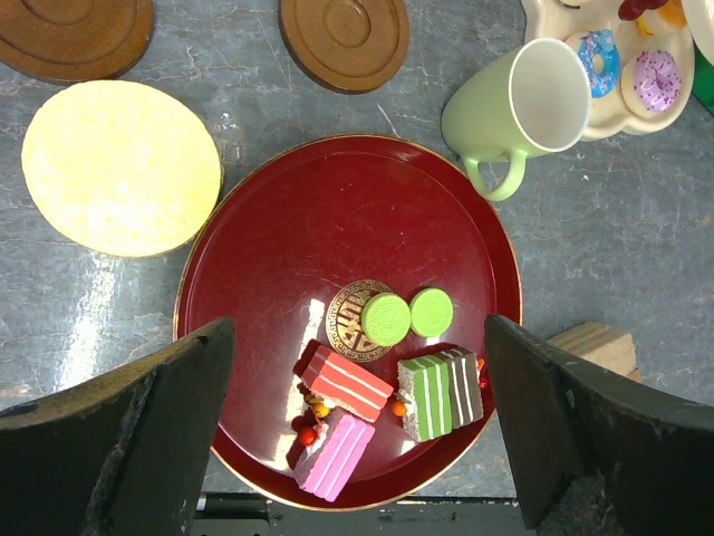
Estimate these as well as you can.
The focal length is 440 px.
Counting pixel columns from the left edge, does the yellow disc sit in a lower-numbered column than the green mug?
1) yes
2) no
1) yes
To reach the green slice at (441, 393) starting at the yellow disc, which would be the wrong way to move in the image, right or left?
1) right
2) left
2) left
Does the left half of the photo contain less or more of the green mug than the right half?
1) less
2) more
1) less
